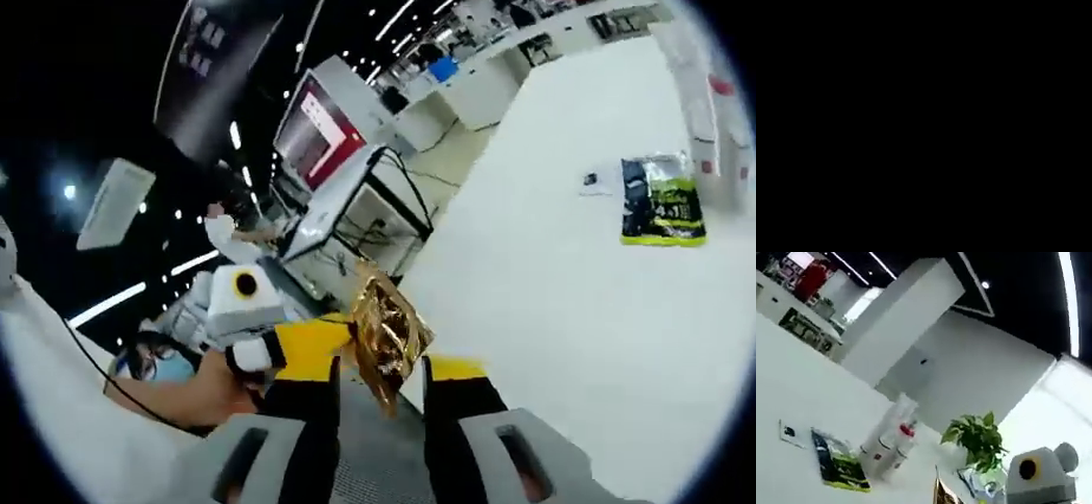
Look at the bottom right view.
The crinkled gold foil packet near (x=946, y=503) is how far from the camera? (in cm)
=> 13.2
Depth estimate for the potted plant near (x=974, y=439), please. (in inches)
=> 46.3
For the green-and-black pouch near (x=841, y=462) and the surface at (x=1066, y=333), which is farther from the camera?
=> surface at (x=1066, y=333)
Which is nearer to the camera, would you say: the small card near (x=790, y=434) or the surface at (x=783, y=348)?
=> small card near (x=790, y=434)
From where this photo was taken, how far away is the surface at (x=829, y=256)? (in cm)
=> 533.6
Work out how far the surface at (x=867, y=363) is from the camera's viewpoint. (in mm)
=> 3006
